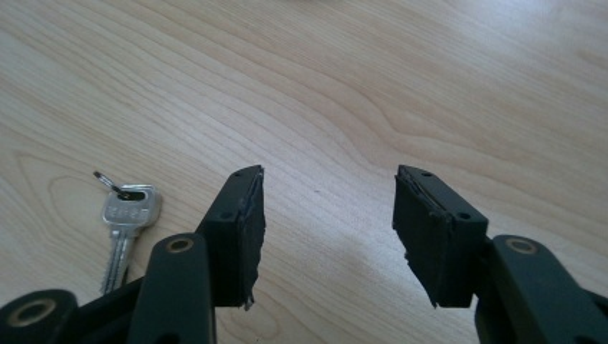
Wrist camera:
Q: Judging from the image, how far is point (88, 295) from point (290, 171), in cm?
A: 11.3 centimetres
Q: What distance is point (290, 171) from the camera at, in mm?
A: 165 millimetres
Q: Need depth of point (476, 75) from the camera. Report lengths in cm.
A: 18.4 centimetres
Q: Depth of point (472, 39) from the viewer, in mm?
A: 195 millimetres
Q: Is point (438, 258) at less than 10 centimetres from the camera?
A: yes
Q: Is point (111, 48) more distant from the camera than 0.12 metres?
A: yes
